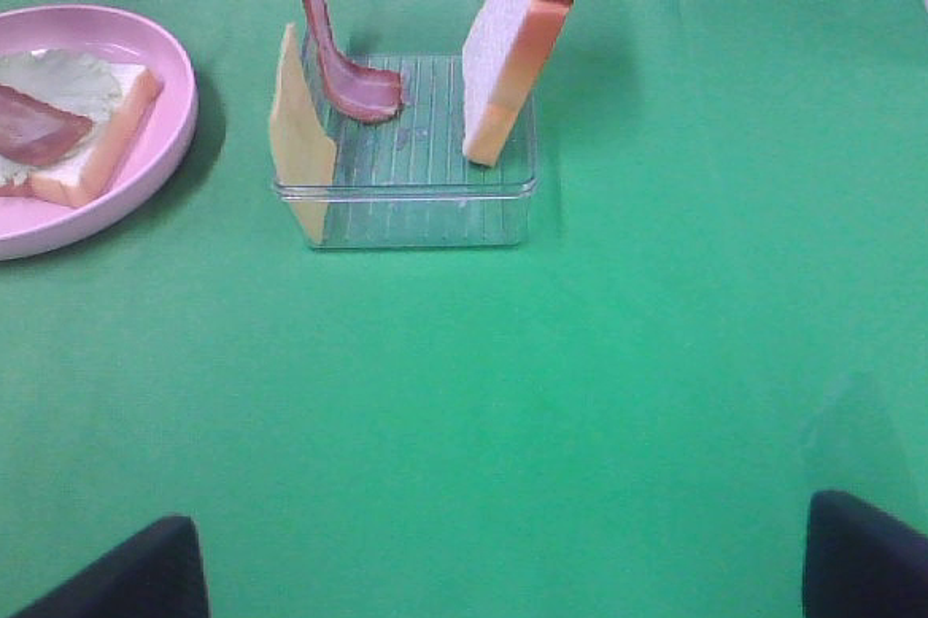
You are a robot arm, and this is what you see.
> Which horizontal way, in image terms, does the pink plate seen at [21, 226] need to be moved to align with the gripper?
Right.
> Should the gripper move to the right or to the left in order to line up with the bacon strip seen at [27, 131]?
Left.
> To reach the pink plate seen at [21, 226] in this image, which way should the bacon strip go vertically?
Down.
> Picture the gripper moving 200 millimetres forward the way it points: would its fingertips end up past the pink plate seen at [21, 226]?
Nope.
